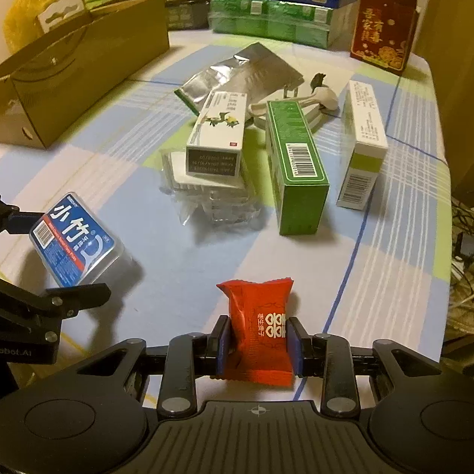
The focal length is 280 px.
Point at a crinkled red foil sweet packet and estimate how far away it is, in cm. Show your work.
Pixel: (260, 327)
Edge pixels: (255, 283), (256, 383)
Span in pixels = sqrt((256 - 255)^2 + (383 - 283)^2) = 100 px
Real span: about 5.1 cm
Distance from the camera = focal length * real span / span in pixels = 280 * 5.1 / 100 = 14.3 cm
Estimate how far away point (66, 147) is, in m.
0.283
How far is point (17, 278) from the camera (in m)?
0.197
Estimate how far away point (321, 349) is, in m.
0.096
